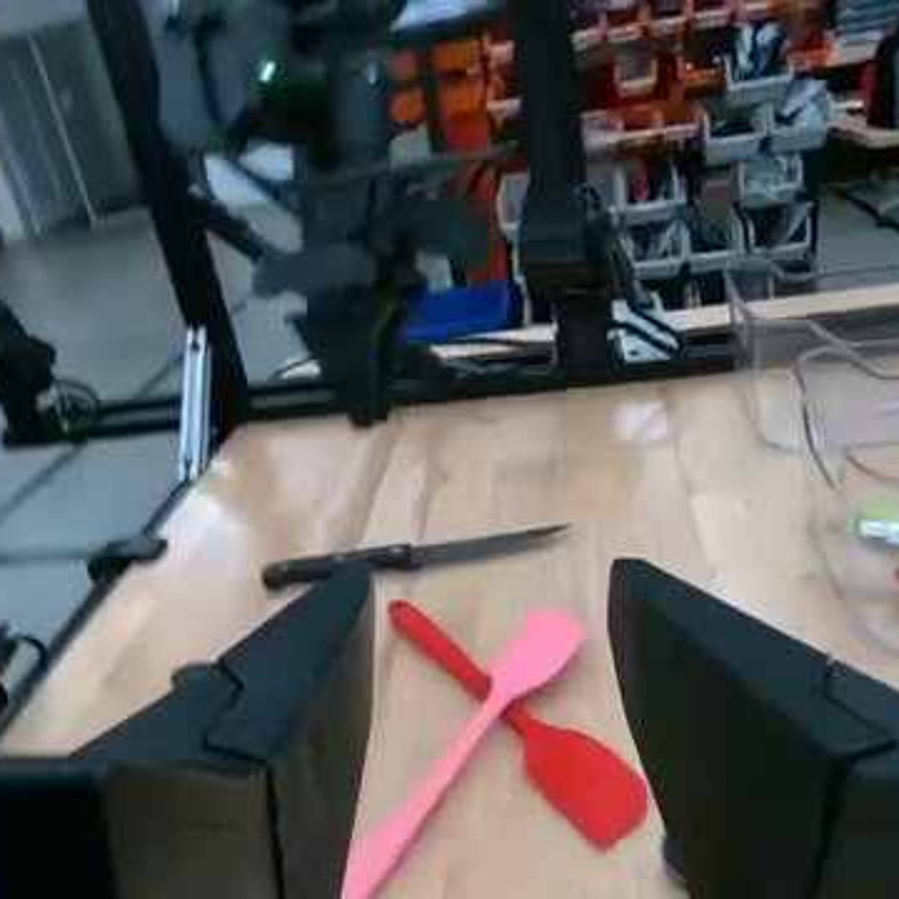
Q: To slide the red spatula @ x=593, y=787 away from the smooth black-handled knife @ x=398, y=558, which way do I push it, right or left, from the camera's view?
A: Right.
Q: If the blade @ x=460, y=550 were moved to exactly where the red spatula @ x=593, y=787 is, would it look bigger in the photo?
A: Yes.
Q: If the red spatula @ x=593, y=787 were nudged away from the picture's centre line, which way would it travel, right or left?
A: Right.
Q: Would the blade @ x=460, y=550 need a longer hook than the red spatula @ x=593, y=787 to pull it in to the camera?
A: Yes.
